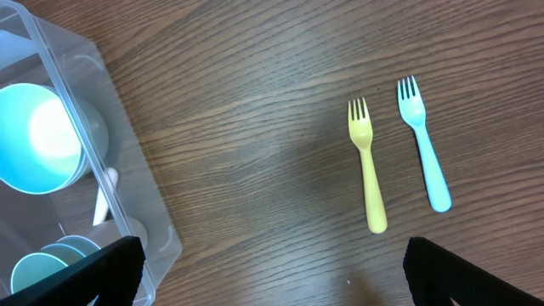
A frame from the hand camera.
[INFO] lateral and vertical end effector move to the container located at (49,58): 19.8 centimetres to the left, 4.6 centimetres up
[INFO] the pale blue fork located at (410,101) distance along gripper axis: 22.4 centimetres
[INFO] the pale blue fork located at (410,101) L/R of the jaws: right
[INFO] fingertips → the yellow fork located at (359,124): 24.6 centimetres
[INFO] distance from camera to the container located at (49,58): 24.4 centimetres
